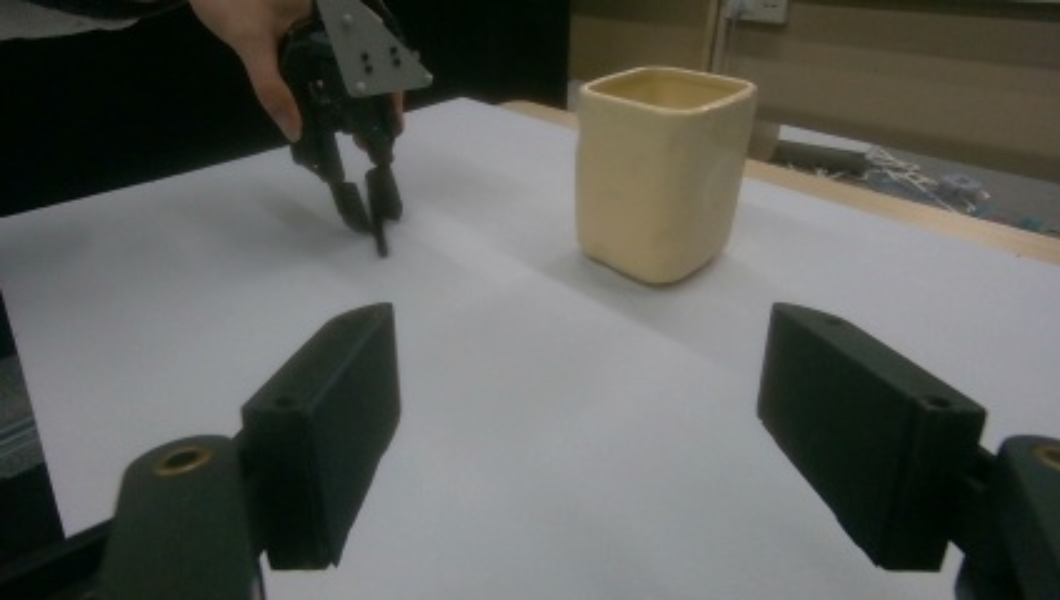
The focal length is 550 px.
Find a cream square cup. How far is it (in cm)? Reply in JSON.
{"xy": [663, 118], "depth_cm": 27.5}
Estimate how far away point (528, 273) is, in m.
0.356
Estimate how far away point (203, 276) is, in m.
0.368
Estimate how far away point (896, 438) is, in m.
0.070
